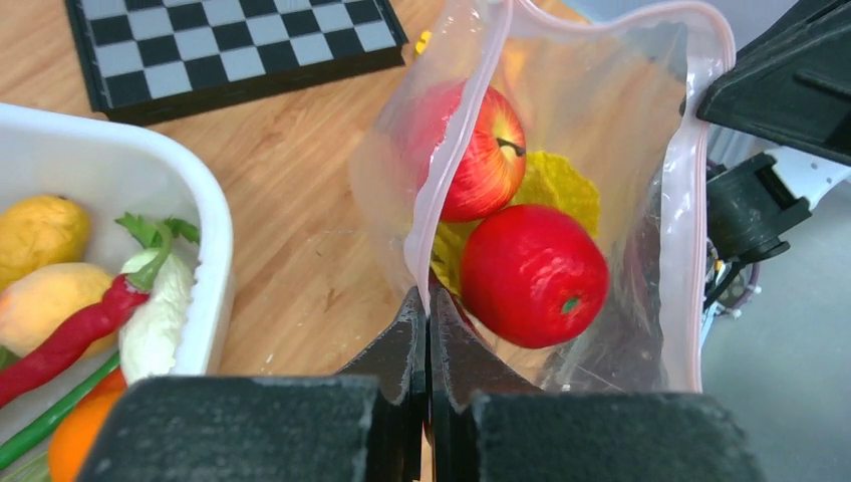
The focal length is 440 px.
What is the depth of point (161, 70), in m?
0.417
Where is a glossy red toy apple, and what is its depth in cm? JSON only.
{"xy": [533, 261], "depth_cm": 20.1}
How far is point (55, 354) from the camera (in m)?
0.288
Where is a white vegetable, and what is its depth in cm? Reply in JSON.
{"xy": [149, 335], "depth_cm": 29.3}
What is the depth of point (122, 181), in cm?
32.7
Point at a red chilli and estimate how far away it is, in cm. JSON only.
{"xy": [98, 320], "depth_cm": 28.9}
